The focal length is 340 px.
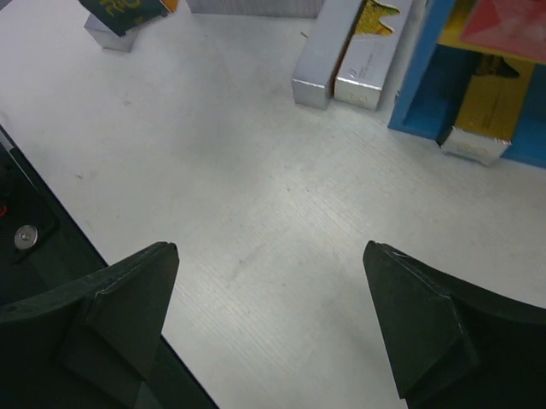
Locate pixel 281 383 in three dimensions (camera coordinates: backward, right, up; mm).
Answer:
(-305, 9, -164)

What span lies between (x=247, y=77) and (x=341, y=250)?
0.742 feet

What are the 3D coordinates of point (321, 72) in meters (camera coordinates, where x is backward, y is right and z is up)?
(-0.332, 0.050, 0.130)

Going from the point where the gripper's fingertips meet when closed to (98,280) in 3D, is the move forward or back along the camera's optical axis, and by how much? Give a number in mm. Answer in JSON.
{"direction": "back", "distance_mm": 50}

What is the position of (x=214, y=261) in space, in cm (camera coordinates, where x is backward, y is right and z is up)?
(-34.5, -5.8, -5.9)

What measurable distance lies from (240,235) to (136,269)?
0.24 meters

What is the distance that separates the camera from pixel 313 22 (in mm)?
400

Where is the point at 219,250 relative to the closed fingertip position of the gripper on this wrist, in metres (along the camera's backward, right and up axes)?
(-0.197, -0.050, -0.029)

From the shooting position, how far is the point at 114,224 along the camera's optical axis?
1.226 ft

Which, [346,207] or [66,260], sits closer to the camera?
[346,207]

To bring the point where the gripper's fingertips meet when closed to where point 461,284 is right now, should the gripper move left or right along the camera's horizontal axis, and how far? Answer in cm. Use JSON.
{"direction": "right", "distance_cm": 5.8}

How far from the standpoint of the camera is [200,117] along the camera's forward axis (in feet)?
1.28

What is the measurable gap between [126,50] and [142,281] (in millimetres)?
412

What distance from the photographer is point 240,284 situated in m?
0.33

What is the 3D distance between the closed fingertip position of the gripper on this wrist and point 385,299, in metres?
0.05

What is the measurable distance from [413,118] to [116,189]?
13.08 inches

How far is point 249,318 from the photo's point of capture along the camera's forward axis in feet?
1.06

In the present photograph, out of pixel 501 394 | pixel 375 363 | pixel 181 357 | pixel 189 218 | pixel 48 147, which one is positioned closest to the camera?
pixel 501 394

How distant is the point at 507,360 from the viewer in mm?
62

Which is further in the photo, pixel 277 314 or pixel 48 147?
pixel 48 147

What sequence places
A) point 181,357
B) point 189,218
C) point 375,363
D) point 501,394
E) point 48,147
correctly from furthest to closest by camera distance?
point 48,147 → point 189,218 → point 181,357 → point 375,363 → point 501,394

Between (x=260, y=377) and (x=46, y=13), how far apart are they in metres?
0.56

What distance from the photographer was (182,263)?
1.146 ft

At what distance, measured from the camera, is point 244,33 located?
0.41m

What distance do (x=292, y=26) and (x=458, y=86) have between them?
202 millimetres

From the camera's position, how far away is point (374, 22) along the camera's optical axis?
0.34 m

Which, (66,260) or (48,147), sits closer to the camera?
(66,260)
